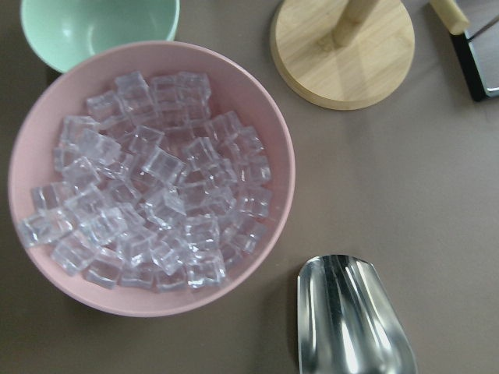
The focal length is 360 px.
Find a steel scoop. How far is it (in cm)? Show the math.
Location: (351, 333)
Edge pixels: (298, 314), (394, 314)
Apparent span = 394 - 298 = 96 px
True span: about 9.1 cm
Depth = focal length * true span / apparent span = 360 * 9.1 / 96 = 34.1 cm
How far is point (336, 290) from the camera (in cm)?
33.7
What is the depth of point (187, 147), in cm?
33.2
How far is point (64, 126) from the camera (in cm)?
29.6
